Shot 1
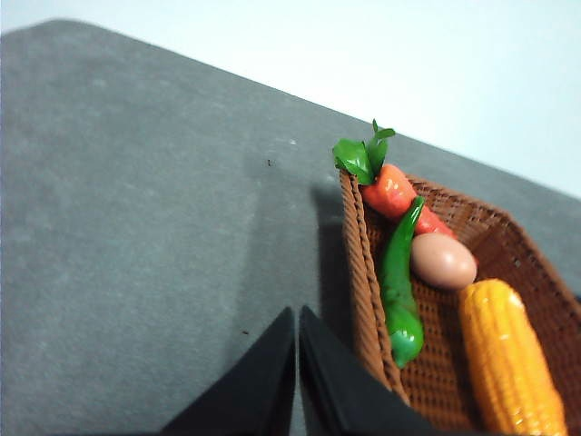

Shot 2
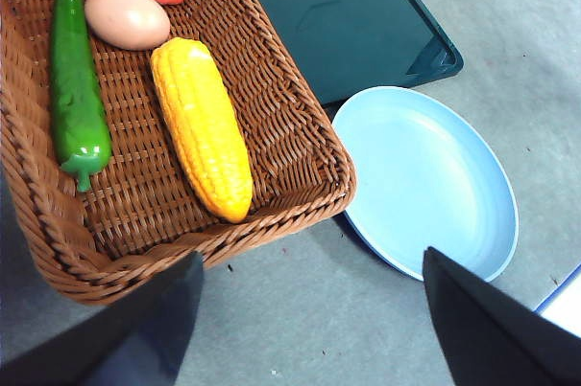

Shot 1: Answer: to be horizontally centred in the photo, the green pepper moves left.
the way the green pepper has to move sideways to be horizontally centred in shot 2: right.
